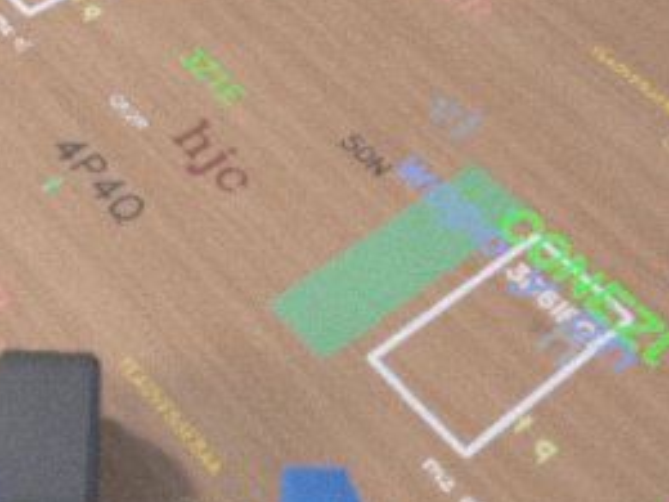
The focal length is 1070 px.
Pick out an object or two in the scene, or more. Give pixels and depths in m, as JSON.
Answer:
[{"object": "charger", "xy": [32, 456], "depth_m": 0.208}]

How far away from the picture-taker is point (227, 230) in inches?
11.34

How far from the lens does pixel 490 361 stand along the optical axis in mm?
280

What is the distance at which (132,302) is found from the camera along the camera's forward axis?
10.62 inches

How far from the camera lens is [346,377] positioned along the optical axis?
0.883 ft
